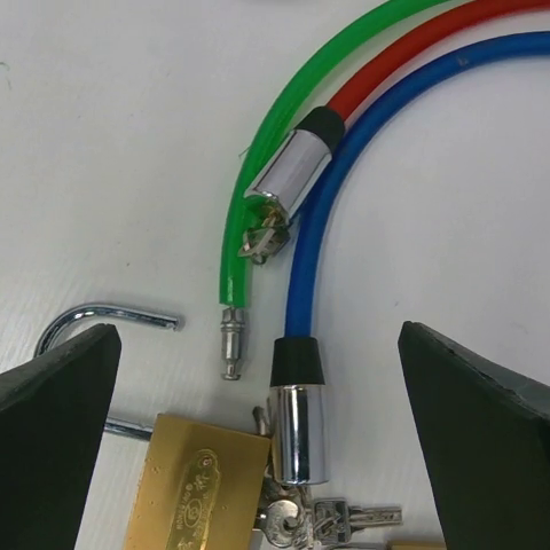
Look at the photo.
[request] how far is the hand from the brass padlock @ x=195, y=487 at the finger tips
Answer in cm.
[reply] 9.3
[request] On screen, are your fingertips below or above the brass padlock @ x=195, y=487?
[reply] above
